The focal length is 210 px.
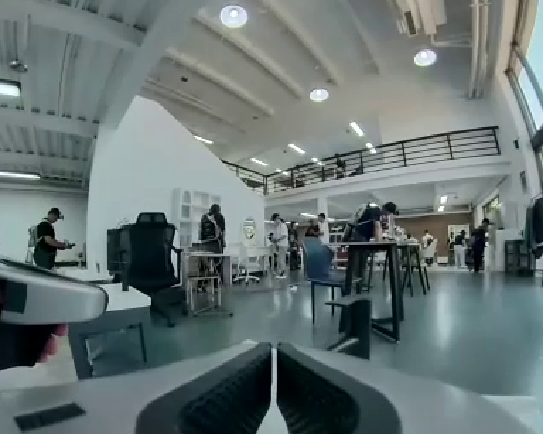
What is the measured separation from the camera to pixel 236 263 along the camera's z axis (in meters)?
4.305

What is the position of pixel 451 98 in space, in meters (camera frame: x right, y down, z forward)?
(4.675, -3.292, 4.275)

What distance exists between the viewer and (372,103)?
227.96 inches

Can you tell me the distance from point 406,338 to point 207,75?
769.2cm

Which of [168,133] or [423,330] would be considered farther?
[168,133]

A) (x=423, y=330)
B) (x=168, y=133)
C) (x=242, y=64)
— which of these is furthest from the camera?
(x=242, y=64)

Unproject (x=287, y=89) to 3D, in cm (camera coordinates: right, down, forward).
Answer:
(52.5, -438.4, 686.1)

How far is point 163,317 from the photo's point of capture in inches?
78.20

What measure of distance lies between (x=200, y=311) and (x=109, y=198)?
2079 mm

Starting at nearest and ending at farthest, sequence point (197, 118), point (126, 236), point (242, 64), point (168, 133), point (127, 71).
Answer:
point (127, 71), point (126, 236), point (168, 133), point (242, 64), point (197, 118)

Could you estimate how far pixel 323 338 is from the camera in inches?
58.05

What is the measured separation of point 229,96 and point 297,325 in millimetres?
7717

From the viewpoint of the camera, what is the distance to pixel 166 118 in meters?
3.909

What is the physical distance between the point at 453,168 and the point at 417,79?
2741mm

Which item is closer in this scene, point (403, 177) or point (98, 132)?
point (98, 132)

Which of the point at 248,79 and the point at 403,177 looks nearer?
the point at 403,177

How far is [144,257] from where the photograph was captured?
211.1 centimetres

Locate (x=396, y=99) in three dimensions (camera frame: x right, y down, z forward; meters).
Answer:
(3.538, -3.473, 5.289)

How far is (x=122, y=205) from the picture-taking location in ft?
9.430

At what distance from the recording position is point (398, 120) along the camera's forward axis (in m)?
5.335

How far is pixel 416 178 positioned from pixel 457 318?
4288 mm

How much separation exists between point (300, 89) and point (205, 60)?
3.096 metres

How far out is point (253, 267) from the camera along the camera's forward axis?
4.647 m
